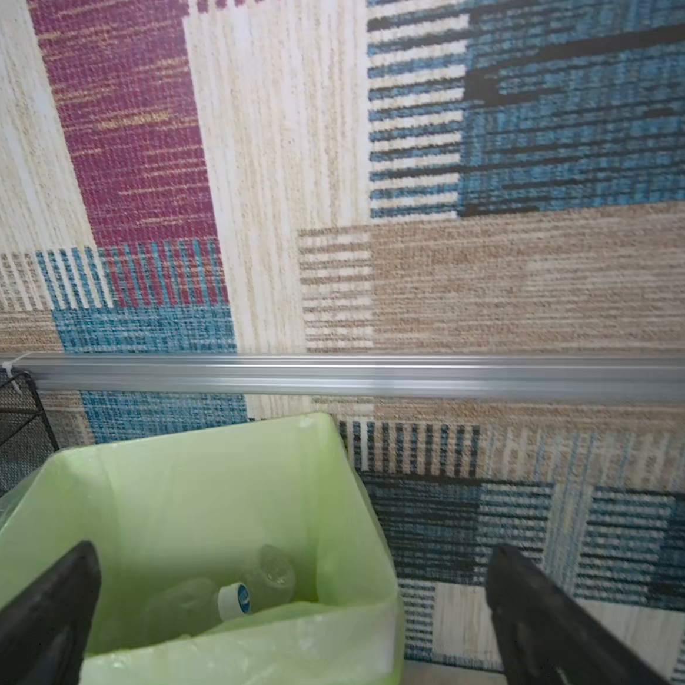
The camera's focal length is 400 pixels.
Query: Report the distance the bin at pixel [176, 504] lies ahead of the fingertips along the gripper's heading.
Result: 25.3 cm
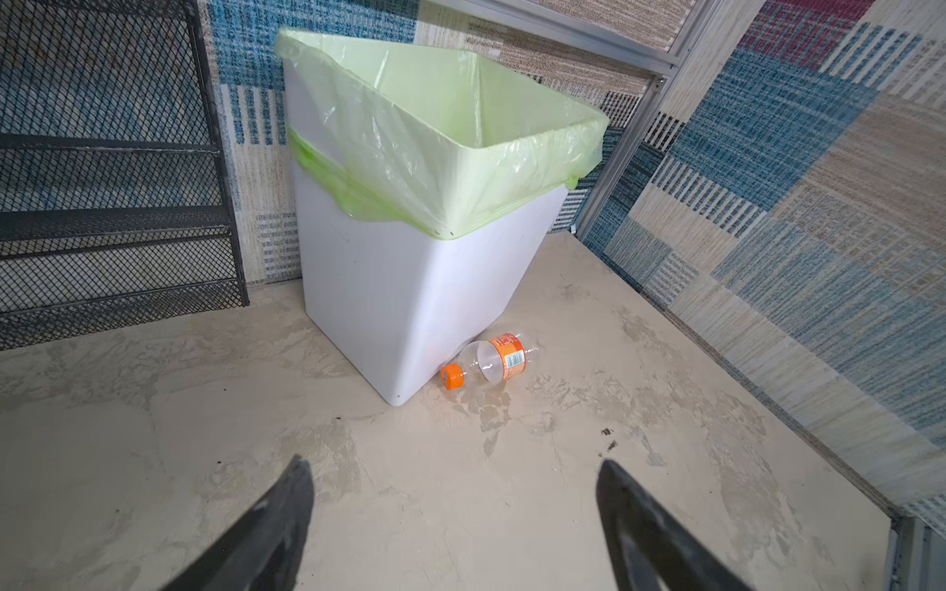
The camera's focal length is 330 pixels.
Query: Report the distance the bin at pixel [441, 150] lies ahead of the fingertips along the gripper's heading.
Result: 16.0 cm
